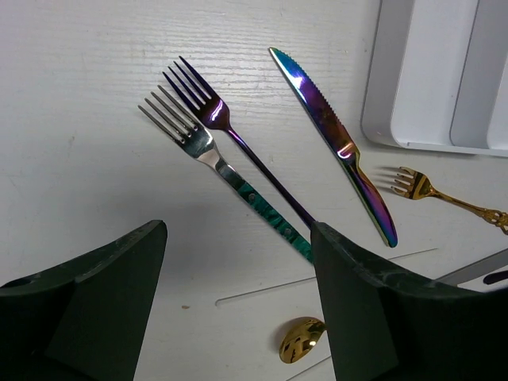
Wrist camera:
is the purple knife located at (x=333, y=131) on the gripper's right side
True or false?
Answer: true
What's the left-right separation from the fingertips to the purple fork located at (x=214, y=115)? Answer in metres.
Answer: left 0.022
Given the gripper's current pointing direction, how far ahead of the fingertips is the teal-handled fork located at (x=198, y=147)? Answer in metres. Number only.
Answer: 0.103
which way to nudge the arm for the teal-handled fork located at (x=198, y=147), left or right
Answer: left
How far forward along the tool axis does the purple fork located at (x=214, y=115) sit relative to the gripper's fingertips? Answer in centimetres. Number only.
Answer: 12.0
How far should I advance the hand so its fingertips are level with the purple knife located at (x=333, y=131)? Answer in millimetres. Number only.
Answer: 129
